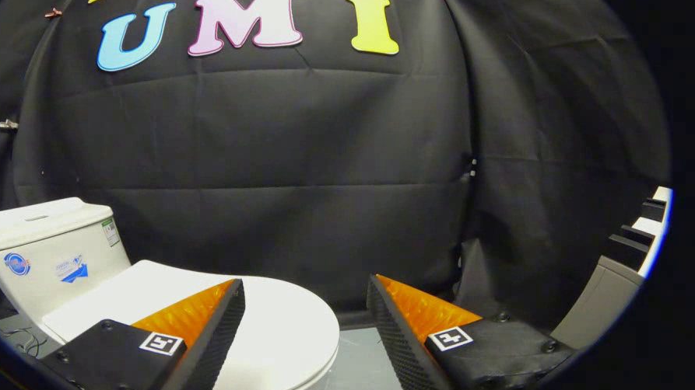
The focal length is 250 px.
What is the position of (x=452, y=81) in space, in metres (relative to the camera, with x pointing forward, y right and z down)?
(0.765, 0.390, -0.444)

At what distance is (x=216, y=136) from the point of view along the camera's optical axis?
2.040 ft

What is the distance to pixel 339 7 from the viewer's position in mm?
626

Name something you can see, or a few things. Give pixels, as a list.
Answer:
- toilet lid (268, 329)
- pale glossy floor (357, 384)
- boxy white tank (48, 251)

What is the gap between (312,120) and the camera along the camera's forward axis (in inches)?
26.75

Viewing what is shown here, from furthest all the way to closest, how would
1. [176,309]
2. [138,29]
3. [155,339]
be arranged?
[138,29], [176,309], [155,339]

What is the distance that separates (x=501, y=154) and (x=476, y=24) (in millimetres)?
551

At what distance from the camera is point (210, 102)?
600 millimetres

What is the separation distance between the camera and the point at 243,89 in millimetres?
617

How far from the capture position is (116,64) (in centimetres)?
47.1

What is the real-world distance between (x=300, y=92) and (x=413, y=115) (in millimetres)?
355

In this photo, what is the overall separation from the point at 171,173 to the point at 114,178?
0.223 metres

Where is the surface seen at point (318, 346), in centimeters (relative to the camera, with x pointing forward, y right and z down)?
(28.5, -2.8, 23.6)

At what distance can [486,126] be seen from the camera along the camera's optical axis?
75.3cm

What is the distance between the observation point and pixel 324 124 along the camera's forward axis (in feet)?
2.261

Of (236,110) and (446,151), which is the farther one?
(446,151)

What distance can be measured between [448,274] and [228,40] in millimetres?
1225

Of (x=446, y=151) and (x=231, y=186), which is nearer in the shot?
(x=231, y=186)
